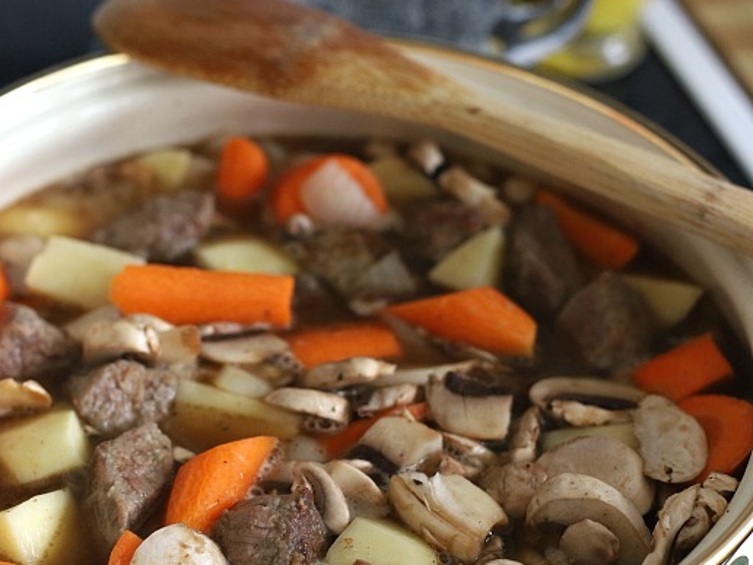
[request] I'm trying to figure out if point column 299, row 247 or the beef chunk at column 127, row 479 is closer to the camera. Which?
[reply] The closer one is the beef chunk at column 127, row 479.
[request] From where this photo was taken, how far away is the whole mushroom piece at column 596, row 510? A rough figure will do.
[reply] It's roughly 0.57 m from the lens.
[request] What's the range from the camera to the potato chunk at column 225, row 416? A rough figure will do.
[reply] 0.61 m.
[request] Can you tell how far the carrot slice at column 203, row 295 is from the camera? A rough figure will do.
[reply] Its depth is about 0.65 m.
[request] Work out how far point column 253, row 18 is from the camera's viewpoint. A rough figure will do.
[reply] It's 0.69 m away.
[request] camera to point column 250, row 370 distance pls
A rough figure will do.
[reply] Its depth is about 0.63 m.
